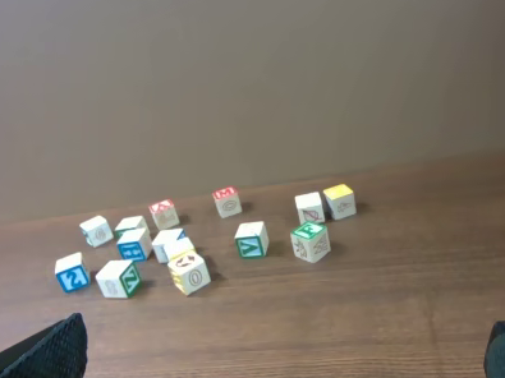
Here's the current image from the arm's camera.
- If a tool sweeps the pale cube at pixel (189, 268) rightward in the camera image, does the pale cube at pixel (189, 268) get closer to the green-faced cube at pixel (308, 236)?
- Yes.
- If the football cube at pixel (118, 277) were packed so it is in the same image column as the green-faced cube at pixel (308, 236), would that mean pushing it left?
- No.
